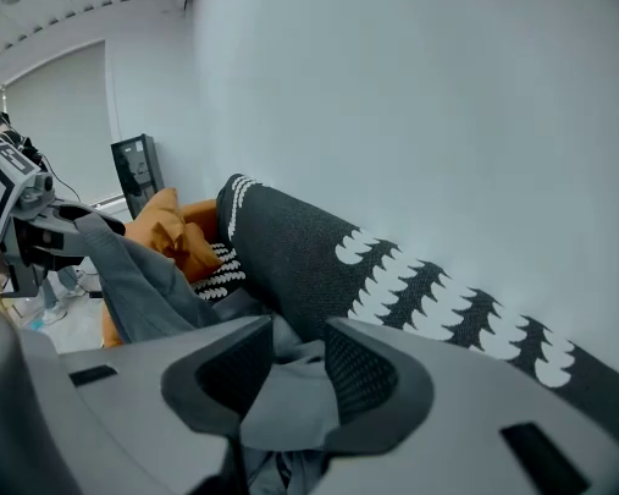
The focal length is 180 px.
**If you stretched a string from the spot at pixel (415, 224) straight to the spot at pixel (144, 180), how long would it be in m? Return JSON.**
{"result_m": 2.243}

**Tell me the distance from the camera to the spot at pixel (165, 88). Answer in m. Return JSON.**
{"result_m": 1.258}

**Find the depth of the spot at pixel (451, 259). Answer in m. Return JSON.**
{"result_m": 0.180}

**checking depth order, the spot at pixel (456, 256) or the spot at pixel (320, 59) nearer the camera? Return JSON.**
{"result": "spot at pixel (456, 256)"}

**Please tell me the depth of the spot at pixel (221, 253) as seen from the camera. Answer in m. Return JSON.**
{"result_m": 0.722}

